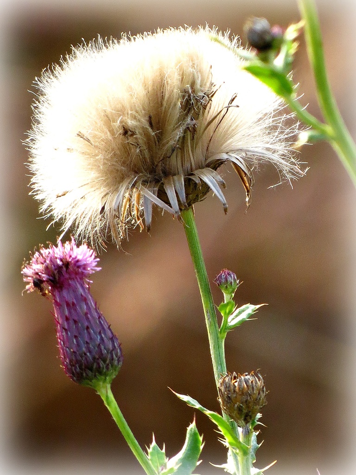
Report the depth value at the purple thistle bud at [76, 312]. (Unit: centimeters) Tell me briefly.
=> Roughly 13.3 cm.
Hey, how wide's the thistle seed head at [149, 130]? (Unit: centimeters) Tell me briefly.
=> Just about 4.3 cm.
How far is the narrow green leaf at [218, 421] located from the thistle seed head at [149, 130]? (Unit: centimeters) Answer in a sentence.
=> My estimate is 4.8 cm.
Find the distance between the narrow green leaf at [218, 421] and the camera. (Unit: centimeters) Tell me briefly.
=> Estimated at 11.6 cm.
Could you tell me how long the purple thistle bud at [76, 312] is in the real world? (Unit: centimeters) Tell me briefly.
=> 2.5 cm, roughly.
